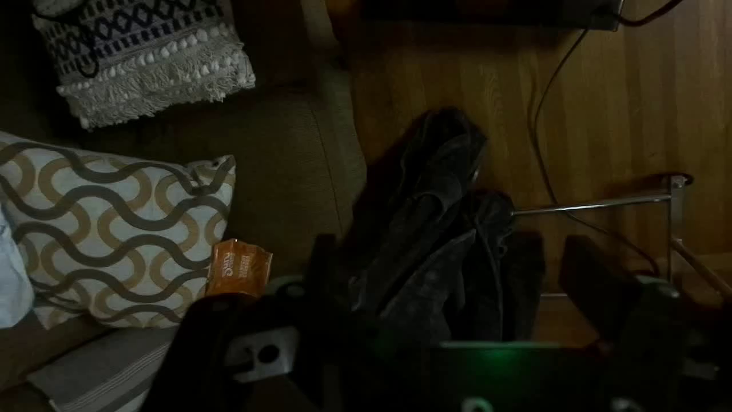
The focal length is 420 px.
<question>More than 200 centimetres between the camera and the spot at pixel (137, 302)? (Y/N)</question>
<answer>N</answer>
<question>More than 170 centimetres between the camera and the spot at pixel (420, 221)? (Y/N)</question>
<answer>N</answer>
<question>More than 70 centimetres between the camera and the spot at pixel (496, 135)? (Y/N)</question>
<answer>Y</answer>
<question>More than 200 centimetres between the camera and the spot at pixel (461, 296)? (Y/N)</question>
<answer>N</answer>
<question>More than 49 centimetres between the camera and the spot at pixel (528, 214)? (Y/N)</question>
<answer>Y</answer>
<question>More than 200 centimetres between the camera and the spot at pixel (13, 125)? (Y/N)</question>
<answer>N</answer>
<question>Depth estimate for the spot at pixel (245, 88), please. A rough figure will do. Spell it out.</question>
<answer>seventy-six centimetres</answer>
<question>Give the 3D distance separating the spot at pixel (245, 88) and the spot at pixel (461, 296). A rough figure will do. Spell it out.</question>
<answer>sixty-eight centimetres</answer>
